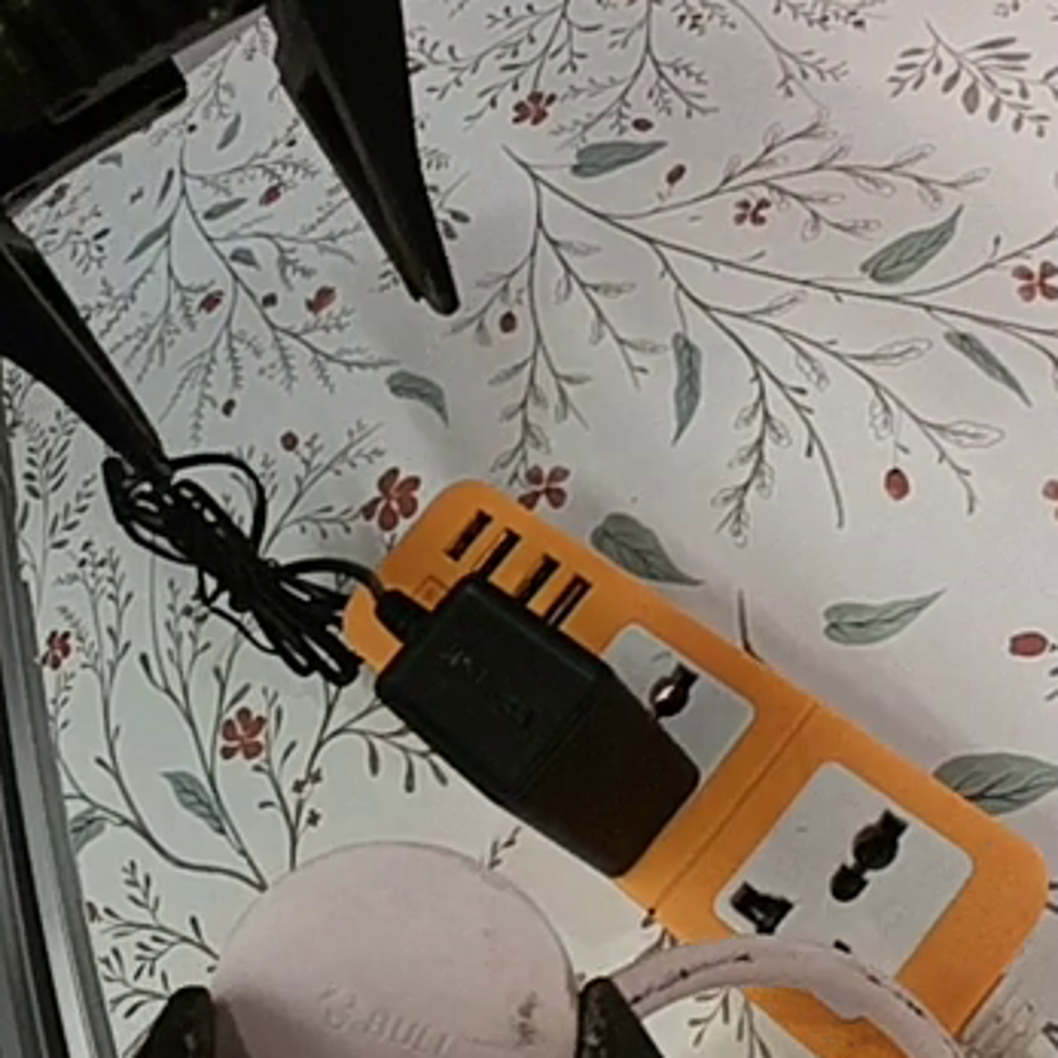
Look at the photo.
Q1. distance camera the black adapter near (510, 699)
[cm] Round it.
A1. around 15 centimetres

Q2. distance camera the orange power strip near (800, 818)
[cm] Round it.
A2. around 16 centimetres

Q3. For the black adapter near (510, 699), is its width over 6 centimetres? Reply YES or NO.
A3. NO

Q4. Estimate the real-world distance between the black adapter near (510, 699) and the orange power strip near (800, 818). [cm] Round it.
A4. around 6 centimetres

